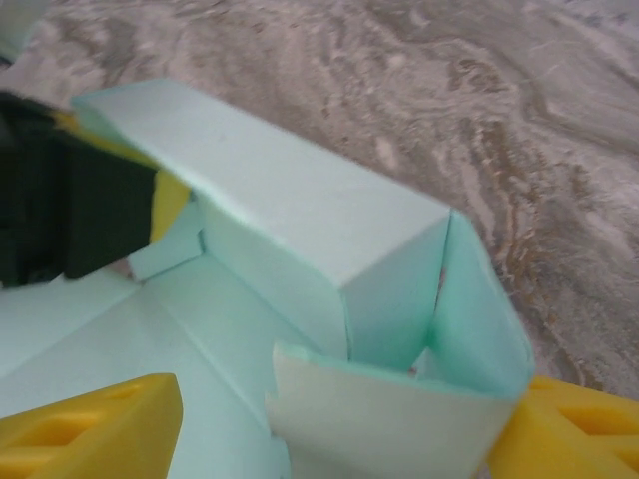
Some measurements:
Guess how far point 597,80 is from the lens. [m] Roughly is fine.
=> That's 0.33 m.
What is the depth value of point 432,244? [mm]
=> 89 mm or so.
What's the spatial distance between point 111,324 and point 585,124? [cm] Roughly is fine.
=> Looks like 36 cm.
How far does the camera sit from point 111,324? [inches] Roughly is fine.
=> Close to 8 in.
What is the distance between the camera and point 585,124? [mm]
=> The depth is 302 mm.
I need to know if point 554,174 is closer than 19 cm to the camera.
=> no
